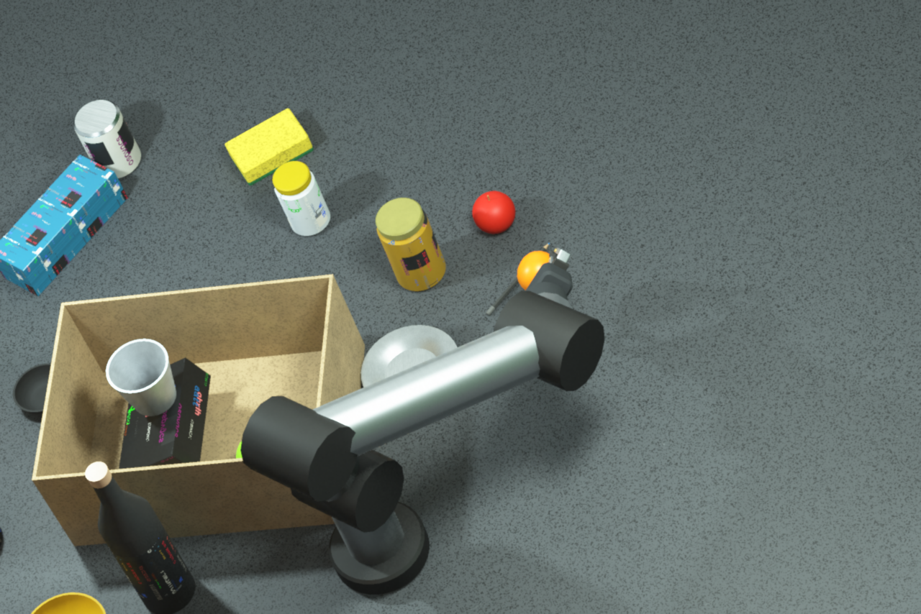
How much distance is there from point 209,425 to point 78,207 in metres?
0.45

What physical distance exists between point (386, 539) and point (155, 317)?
0.52m

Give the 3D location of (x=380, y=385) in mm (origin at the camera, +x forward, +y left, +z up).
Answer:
(3774, 101, -101)

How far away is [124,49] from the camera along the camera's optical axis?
4705 millimetres

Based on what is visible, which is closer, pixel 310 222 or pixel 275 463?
pixel 275 463

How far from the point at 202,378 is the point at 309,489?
53.6cm

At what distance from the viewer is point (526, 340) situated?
3839mm

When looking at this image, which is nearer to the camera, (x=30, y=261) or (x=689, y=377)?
(x=689, y=377)

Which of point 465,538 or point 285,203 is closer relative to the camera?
point 465,538

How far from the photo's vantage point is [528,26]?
452.5 cm

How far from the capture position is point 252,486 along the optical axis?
13.093ft

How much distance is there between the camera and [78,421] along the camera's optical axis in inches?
164.96

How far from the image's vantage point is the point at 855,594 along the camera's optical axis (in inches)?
149.40

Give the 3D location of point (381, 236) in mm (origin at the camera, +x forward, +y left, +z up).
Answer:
(4187, 112, 99)

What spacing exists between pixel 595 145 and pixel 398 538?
0.73 metres

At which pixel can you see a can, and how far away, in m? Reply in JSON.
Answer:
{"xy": [107, 137], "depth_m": 4.463}

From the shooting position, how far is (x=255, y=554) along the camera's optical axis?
4057 mm

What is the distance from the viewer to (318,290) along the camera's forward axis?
4121mm

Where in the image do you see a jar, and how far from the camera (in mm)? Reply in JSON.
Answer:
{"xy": [301, 198], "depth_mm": 4305}
